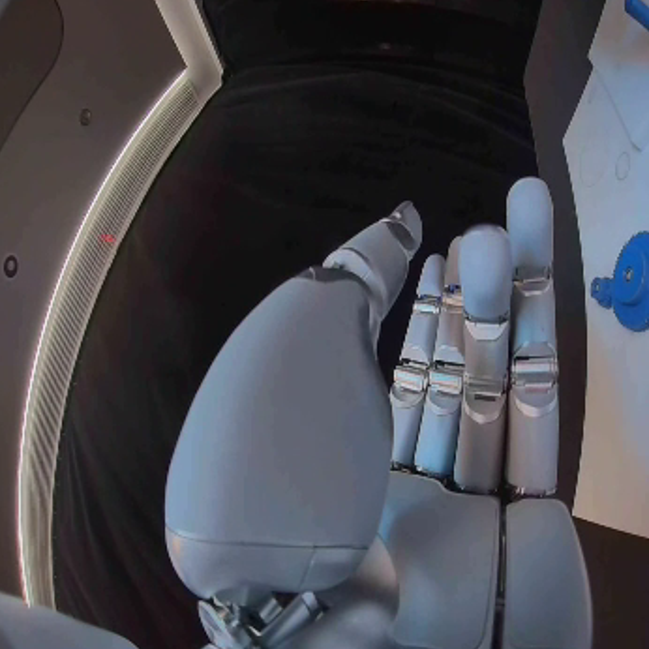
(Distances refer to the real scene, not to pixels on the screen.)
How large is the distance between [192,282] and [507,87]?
1476 millimetres

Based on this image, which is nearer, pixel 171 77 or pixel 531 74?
pixel 531 74

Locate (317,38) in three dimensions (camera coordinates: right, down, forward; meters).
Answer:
(-0.080, -1.151, 0.994)

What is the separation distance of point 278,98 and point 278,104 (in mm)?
44

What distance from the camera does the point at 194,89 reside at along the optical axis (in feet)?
4.335

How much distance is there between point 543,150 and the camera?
0.910 ft

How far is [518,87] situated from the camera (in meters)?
0.716

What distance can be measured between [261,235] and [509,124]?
3.284 ft

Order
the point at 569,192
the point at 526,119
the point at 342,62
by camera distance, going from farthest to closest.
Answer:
1. the point at 342,62
2. the point at 526,119
3. the point at 569,192

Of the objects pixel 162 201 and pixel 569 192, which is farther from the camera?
pixel 162 201

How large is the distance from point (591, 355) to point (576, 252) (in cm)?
10.5

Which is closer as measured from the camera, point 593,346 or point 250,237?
point 593,346

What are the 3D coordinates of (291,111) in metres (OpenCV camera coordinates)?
(-0.170, -0.760, 1.007)

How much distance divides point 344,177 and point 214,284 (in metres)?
0.544

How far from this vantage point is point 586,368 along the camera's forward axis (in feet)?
0.526

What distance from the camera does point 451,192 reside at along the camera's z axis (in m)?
0.702

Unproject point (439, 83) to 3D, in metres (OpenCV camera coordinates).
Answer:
(0.458, -0.829, 0.828)

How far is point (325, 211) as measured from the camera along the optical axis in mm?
814

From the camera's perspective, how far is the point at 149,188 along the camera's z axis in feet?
4.137

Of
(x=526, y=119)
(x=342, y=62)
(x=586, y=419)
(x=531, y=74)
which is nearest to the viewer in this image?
(x=586, y=419)

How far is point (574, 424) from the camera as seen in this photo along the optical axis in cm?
16.5

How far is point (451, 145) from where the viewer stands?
741mm

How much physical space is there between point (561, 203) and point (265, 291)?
765mm
